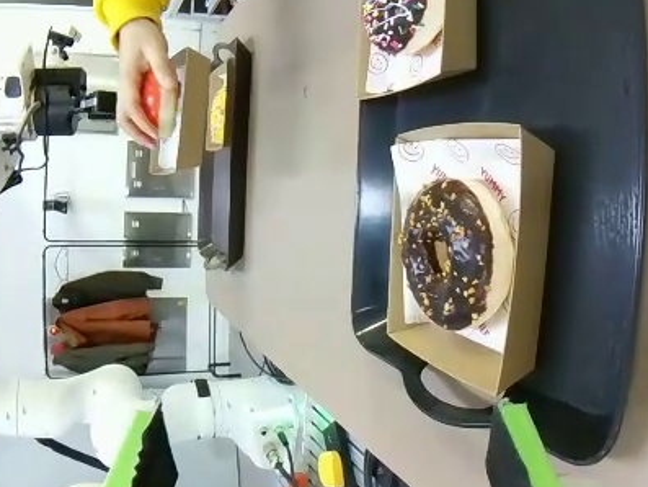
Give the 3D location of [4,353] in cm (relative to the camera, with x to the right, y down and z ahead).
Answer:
(-238.1, 81.2, 391.6)

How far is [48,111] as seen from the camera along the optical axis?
67.1 cm

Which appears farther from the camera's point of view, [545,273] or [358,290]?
[358,290]

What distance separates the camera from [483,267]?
0.32 m

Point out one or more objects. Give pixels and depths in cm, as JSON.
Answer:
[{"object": "chocolate donut", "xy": [449, 255], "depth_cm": 34.9}]

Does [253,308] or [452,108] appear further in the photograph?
[253,308]

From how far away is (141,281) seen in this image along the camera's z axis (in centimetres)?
419.0

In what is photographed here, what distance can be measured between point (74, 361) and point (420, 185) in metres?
4.17

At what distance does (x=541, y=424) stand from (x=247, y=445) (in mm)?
870

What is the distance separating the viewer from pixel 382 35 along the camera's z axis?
1.377 feet

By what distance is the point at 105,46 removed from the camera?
4069 mm

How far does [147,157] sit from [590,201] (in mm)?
4213

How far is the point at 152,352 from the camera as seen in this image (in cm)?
425.8

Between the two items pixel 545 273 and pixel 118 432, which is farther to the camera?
pixel 118 432

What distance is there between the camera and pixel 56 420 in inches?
37.80

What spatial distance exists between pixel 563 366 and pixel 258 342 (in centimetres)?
60.7

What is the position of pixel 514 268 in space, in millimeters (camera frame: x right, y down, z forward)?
(101, 13, 301)

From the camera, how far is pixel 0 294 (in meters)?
3.88
